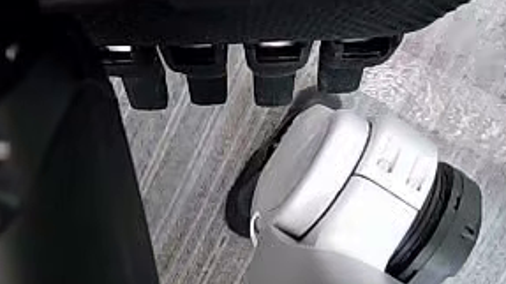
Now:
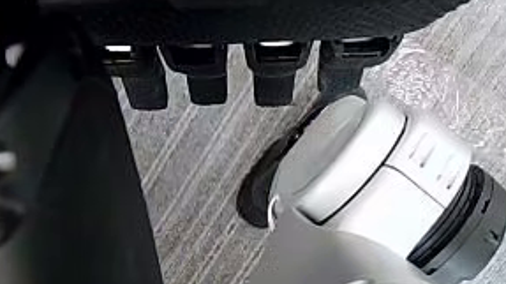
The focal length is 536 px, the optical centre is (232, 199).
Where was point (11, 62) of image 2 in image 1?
on the gripper
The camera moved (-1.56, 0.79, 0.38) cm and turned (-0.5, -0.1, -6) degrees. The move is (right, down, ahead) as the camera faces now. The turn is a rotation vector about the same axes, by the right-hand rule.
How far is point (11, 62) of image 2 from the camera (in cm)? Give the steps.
In image 1: it moves with the camera, so can't triangulate
Depth by eye ≈ 5.3 cm
